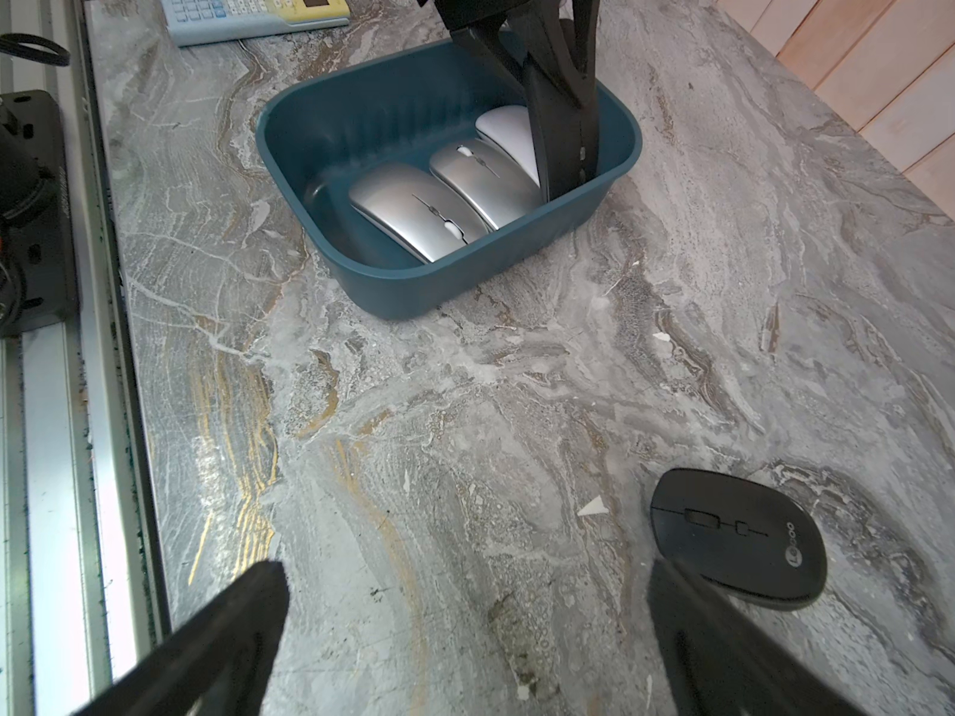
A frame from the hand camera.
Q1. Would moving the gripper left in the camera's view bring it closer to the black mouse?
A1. no

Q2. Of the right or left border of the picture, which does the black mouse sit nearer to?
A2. right

